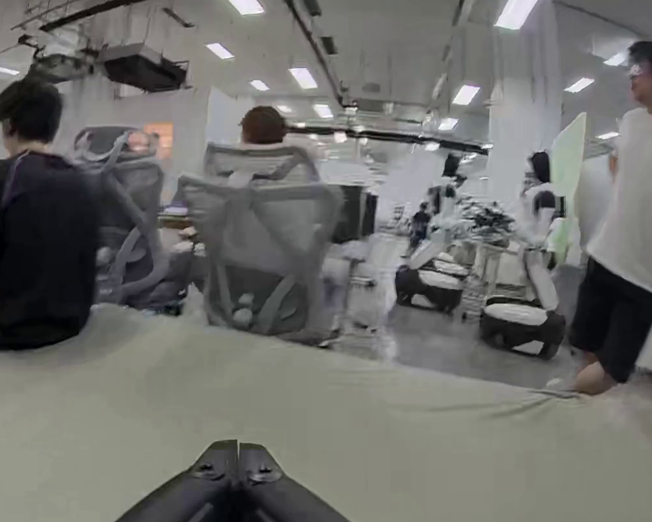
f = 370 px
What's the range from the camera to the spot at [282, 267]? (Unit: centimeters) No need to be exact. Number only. 111
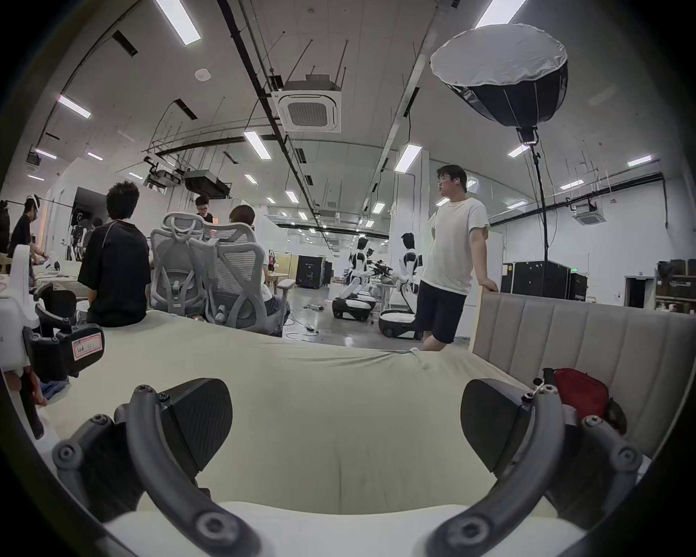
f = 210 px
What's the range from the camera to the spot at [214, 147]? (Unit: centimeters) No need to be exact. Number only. 520
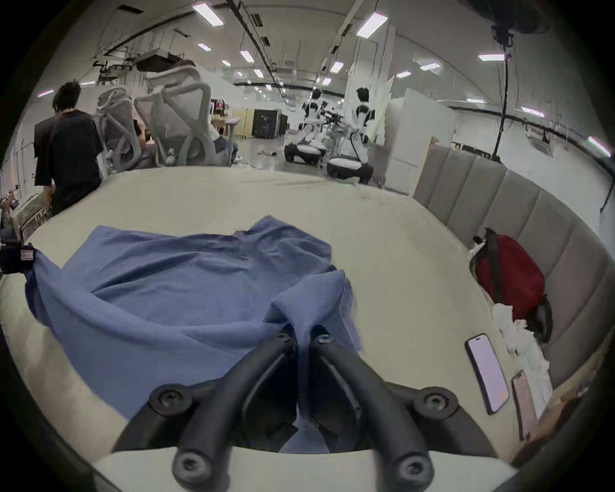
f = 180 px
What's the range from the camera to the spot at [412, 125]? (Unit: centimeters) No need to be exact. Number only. 205
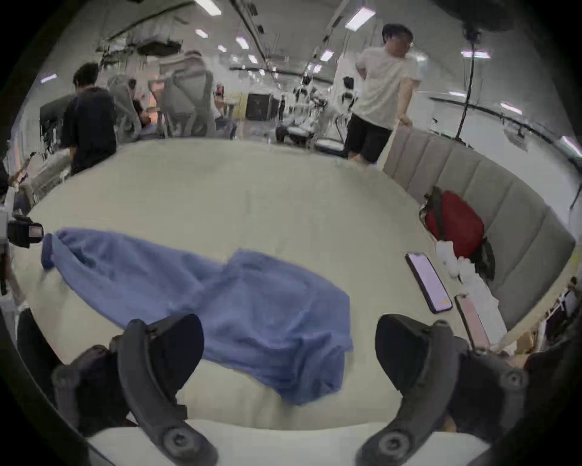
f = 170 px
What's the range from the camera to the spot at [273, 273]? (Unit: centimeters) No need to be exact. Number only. 26
